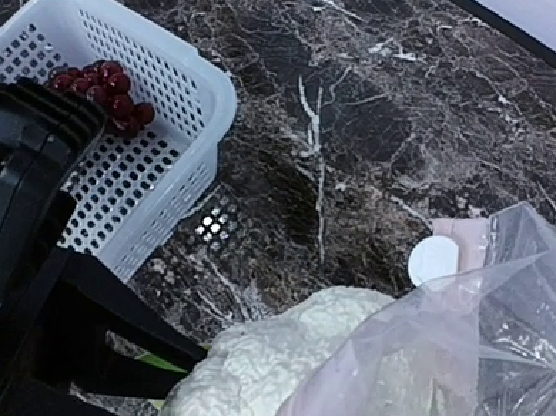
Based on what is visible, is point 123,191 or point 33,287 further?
point 123,191

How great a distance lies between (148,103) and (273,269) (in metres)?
0.181

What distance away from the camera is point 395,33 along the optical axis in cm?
43.1

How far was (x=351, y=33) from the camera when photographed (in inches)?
17.26

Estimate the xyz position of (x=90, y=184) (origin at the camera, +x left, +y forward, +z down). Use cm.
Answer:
(16.9, 42.0, -2.1)

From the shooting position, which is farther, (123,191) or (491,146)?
(123,191)

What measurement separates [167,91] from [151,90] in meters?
0.027

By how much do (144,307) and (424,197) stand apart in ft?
0.855

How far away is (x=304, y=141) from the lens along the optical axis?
0.405 meters

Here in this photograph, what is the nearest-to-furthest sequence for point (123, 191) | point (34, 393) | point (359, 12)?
point (34, 393) < point (123, 191) < point (359, 12)

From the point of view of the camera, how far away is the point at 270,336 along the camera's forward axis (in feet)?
0.515

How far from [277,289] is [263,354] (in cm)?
21.4

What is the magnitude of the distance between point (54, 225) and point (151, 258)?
27.0 centimetres

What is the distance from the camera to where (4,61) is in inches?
15.61

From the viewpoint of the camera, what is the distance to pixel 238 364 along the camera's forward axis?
0.151m

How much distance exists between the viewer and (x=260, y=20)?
0.463 meters

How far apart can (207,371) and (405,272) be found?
0.233m

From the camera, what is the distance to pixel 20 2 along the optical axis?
1.827 feet

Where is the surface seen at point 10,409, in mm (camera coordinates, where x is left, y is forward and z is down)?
(77, 118, 58)

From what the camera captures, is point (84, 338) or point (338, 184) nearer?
point (84, 338)

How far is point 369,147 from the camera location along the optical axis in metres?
0.394

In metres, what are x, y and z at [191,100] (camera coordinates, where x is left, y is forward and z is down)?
(0.064, 0.351, -0.079)

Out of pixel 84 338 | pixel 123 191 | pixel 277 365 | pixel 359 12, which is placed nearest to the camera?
pixel 277 365
